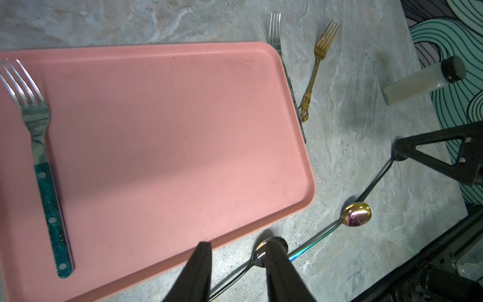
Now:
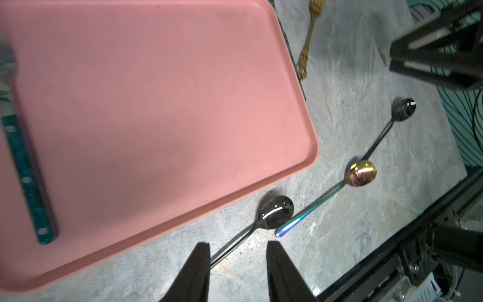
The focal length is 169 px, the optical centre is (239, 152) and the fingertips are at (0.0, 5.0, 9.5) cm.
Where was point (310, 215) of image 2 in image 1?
[304, 254]
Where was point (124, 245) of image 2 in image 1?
[132, 280]
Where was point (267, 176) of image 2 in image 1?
[265, 215]
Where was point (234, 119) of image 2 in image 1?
[237, 161]
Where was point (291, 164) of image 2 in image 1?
[289, 204]
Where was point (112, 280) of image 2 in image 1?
out of view
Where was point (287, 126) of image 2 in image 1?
[286, 167]
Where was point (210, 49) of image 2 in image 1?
[218, 95]
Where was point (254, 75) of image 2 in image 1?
[257, 118]
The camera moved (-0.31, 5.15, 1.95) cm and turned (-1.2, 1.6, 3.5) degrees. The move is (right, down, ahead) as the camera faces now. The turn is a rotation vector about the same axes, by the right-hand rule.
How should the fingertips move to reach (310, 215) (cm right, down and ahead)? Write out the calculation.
Match in image 1: (304, 254)
Lens distortion: small, but non-square pixels can throw off triangulation
Depth ≈ 26.5 cm
Right of the camera ≈ 11.2 cm
Down from the camera ≈ 9.3 cm
Offset = (right, down, depth) - fingertips = (11.2, 9.3, 26.5) - (0.0, 5.0, 9.5) = (11.2, 4.3, 17.0) cm
Would the fingertips close on that exact spot? no
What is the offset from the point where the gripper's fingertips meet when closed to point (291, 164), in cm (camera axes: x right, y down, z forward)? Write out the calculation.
Match in image 1: (289, 204)
Lens distortion: small, but non-square pixels can throw off triangulation
Depth ≈ 26.1 cm
Right of the camera = (x - centre x) * depth / focal length = (291 - 239) * 26.1 / 169 = 8.0 cm
Down from the camera = (y - centre y) * depth / focal length = (164 - 152) * 26.1 / 169 = 1.9 cm
Offset = (right, down, depth) - fingertips = (8.0, 1.9, 26.1) - (0.0, 5.0, 9.5) = (8.0, -3.1, 16.6) cm
Would the fingertips close on that exact spot? no
